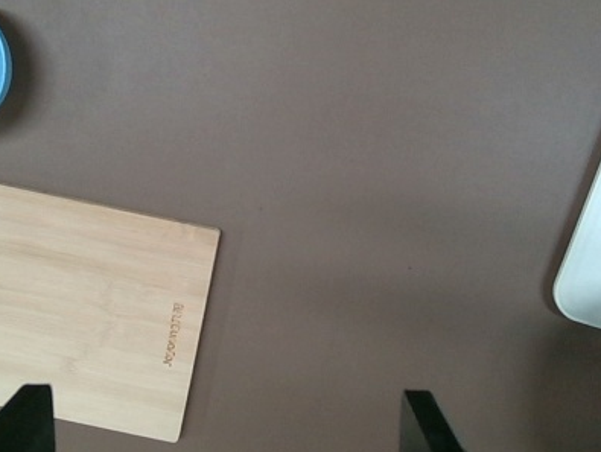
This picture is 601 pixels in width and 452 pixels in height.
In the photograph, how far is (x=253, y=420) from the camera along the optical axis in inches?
25.64

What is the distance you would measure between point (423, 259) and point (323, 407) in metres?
0.194

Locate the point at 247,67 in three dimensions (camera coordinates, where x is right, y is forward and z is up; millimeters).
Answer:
(-54, 585, 159)

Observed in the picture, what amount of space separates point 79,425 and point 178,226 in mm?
254

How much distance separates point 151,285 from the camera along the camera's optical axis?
0.605 metres

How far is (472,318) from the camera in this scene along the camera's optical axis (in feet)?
2.108

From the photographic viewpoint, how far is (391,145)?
0.606 m

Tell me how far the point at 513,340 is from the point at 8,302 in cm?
53.6

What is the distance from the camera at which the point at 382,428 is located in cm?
65.9

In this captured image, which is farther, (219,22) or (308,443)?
(308,443)

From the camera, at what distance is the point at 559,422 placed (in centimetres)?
66.7

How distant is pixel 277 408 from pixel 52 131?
1.243 ft

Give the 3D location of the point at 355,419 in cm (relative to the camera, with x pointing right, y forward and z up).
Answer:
(5.9, 65.6, -21.0)

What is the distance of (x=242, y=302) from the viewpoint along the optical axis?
2.056 ft

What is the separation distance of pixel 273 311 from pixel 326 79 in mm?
247

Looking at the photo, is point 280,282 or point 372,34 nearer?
point 372,34

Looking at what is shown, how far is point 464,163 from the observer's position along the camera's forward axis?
613 millimetres

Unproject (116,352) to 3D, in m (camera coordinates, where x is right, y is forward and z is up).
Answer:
(-0.195, 0.617, -0.133)

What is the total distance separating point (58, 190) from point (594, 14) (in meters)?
0.571

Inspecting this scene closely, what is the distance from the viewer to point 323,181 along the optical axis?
60.9cm

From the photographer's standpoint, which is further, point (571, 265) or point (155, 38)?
point (571, 265)
